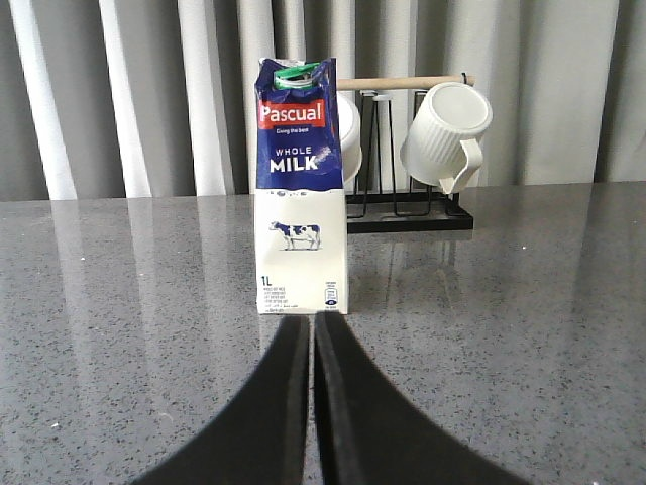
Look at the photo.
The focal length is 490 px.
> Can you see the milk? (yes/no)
yes
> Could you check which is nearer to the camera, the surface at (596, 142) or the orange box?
I don't see an orange box.
